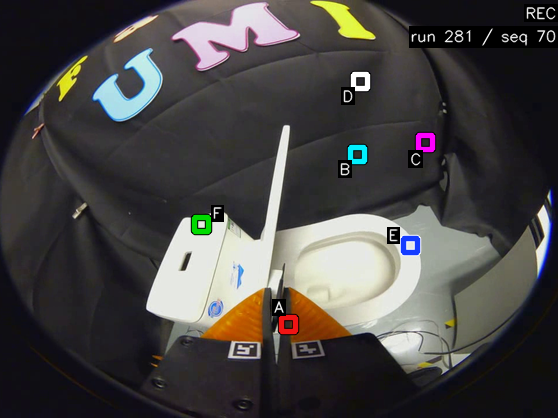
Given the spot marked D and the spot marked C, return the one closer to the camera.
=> spot marked D
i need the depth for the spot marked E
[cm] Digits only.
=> 43.5
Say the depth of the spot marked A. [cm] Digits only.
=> 8.8
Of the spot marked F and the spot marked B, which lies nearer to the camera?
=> spot marked F
